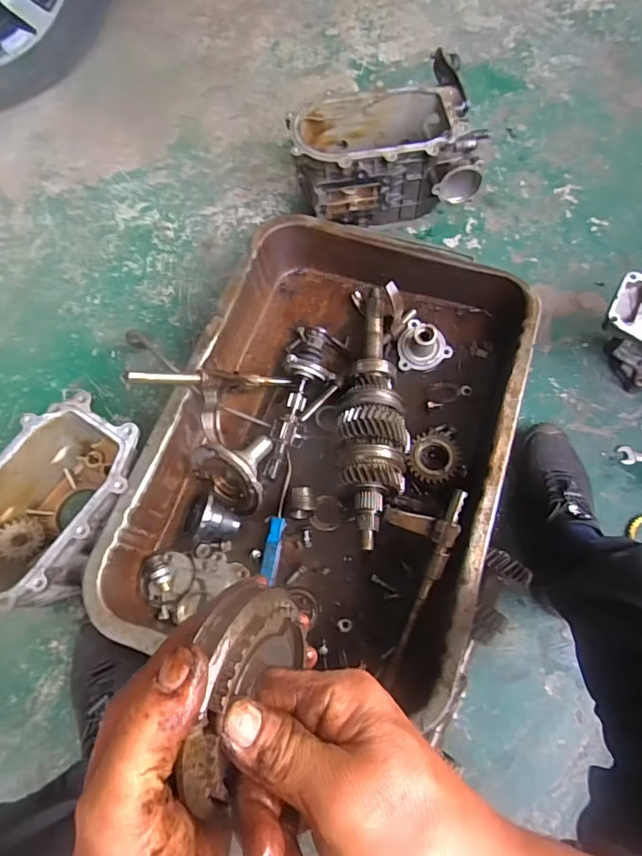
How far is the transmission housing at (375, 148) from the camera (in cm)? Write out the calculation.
Edge pixels: (307, 207), (487, 133)
Real size ≈ 32.8 cm
Size in the image = √((487 − 307)² + (207 − 133)²) = 195 px
Focal length ≈ 500 px
Distance from the camera = focal length × real size ÷ size in the image = 500 × 32.8 ÷ 195 = 84.1 cm
